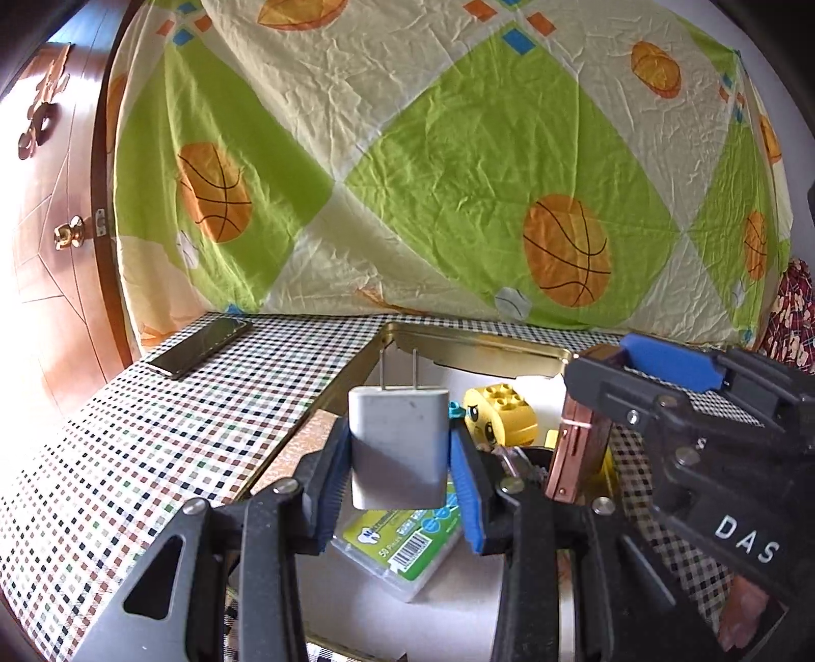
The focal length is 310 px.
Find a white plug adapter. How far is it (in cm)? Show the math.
Position in the image: (400, 426)
Edges: (350, 430), (449, 430)
Span in the image = 449 - 350 = 99 px
Actual span ~ 3.6 cm
Distance = focal length * actual span / span in the image = 310 * 3.6 / 99 = 11.3 cm
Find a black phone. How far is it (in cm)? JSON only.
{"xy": [182, 357], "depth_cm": 32.5}
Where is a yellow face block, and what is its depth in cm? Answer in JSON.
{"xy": [499, 417], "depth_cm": 20.4}
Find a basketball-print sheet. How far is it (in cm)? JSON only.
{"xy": [561, 164], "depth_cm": 31.6}
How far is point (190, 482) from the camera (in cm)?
17.7
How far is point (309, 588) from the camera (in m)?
0.12
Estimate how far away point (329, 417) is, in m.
0.19
